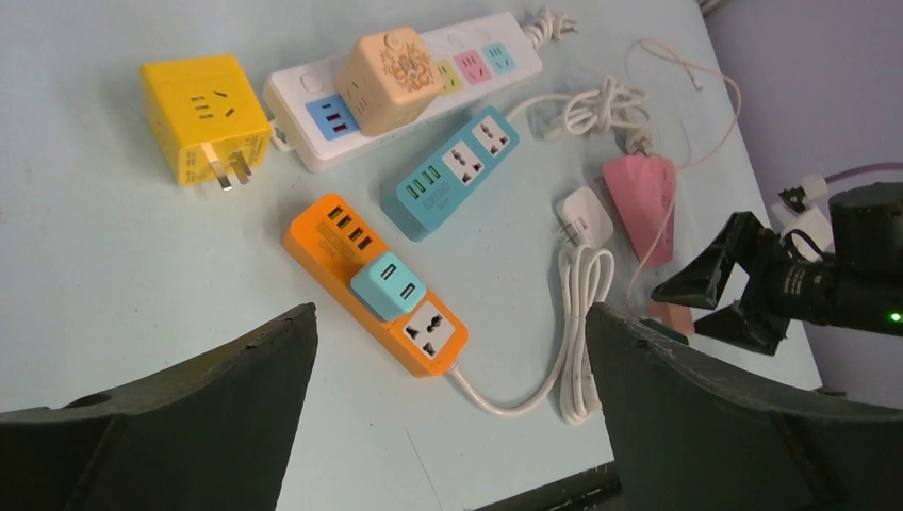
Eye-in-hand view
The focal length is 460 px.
Seen through the front of a slide of this image, which side holds the yellow cube adapter located at (202, 117), left or right?
left
Tearing strips off a print of this image starting at its bottom, which of the orange strip located at (341, 247) or the peach cube adapter located at (396, 75) is torn away first?
the orange strip
If the orange strip located at (341, 247) were pushed straight away from the yellow cube adapter located at (202, 117), which way would it move from the camera's view, right or left?
right
If a grasp were aimed at the exact centre of this view, on which side of the gripper would the white strip located at (290, 101) be, right or left?
left
